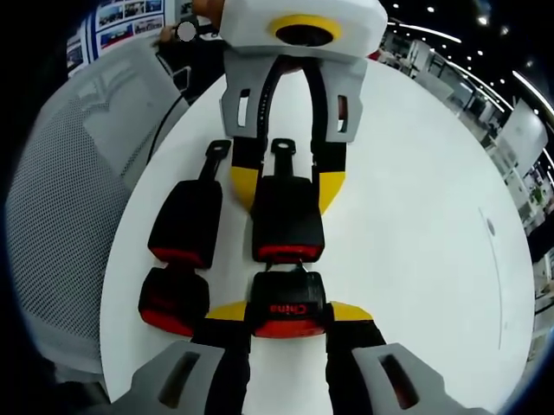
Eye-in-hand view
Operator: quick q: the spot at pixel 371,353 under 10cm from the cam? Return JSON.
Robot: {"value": true}
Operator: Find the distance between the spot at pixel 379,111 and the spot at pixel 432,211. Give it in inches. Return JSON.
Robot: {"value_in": 10.8}
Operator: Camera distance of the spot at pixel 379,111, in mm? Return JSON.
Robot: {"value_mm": 335}
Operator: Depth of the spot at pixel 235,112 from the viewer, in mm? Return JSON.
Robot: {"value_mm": 111}
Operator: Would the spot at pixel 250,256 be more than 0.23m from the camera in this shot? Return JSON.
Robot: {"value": false}
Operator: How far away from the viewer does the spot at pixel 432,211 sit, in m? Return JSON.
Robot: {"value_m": 0.197}
